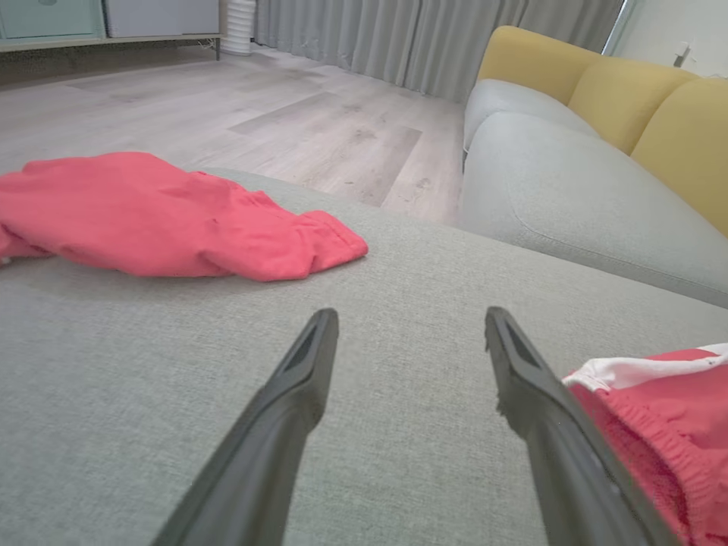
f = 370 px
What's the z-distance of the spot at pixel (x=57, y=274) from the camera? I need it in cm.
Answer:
27 centimeters
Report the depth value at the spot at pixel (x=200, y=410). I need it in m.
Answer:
0.20 meters
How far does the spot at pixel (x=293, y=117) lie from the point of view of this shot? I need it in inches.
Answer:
78 inches
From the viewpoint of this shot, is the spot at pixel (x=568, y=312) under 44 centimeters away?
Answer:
yes
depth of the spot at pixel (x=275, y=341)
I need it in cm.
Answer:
24 centimeters
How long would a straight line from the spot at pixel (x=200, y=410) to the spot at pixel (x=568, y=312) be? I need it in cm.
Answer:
29 centimeters
